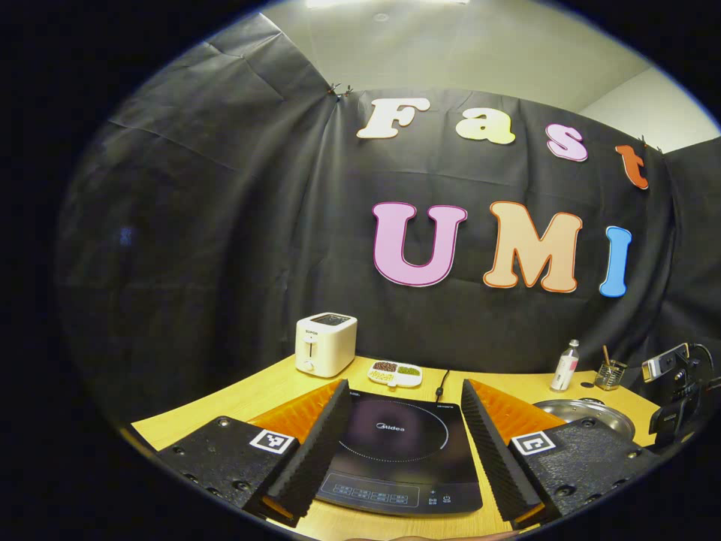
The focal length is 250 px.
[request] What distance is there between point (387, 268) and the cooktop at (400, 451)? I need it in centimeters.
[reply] 59.9 centimeters
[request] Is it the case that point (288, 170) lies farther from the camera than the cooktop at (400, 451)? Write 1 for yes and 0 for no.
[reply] 1
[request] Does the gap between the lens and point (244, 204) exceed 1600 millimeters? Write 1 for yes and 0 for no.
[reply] 0
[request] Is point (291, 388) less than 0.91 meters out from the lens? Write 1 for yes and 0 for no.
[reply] 1
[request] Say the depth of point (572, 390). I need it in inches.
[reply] 15.9 inches
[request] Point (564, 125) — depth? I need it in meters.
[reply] 0.515 meters
